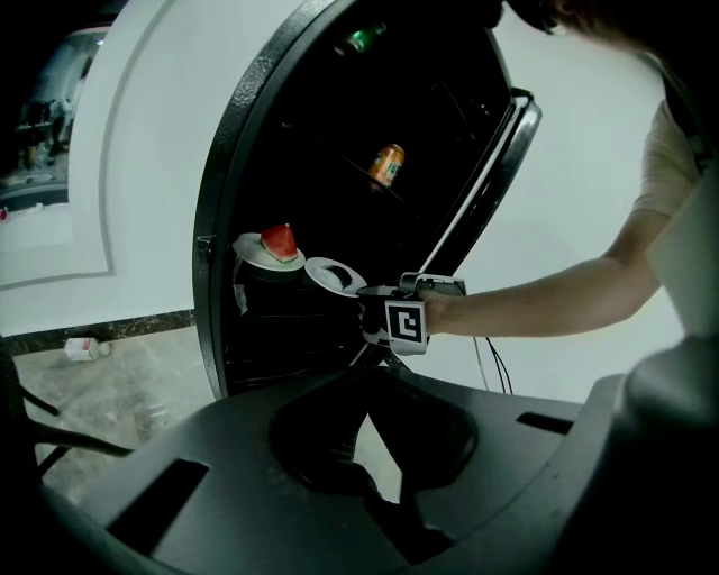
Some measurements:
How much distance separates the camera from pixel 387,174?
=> Looks like 325 millimetres.
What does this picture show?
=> A person's arm with a gripper device at the hand reaches toward a dark open cabinet or fridge holding plates, cans and a piece of watermelon.
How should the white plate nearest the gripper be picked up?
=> Grip it gently by the rim and keep it level.
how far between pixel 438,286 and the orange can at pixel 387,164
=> Roughly 277 millimetres in a straight line.
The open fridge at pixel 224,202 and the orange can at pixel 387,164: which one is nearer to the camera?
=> The open fridge is closer to the camera.
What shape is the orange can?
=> Cylindrical.
